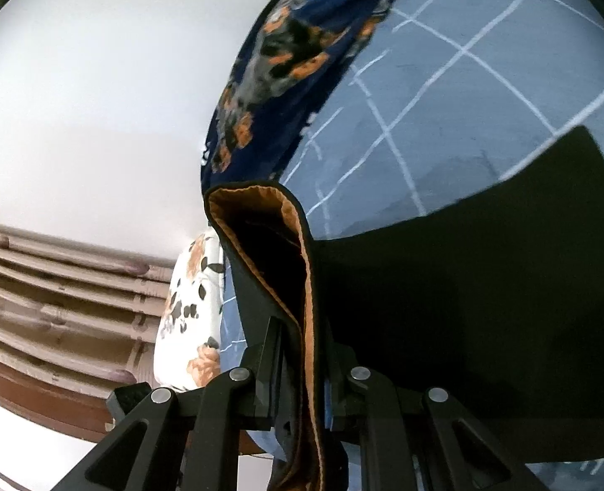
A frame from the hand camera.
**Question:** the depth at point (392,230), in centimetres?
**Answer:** Its depth is about 19.8 cm.

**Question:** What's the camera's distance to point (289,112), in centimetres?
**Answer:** Roughly 38.3 cm.

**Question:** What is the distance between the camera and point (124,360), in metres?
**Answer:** It's 0.883 m away.

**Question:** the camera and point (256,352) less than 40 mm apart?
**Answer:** Nope

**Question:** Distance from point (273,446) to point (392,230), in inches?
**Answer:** About 14.1 in apart.

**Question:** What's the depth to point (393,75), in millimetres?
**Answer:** I'd say 235 mm.

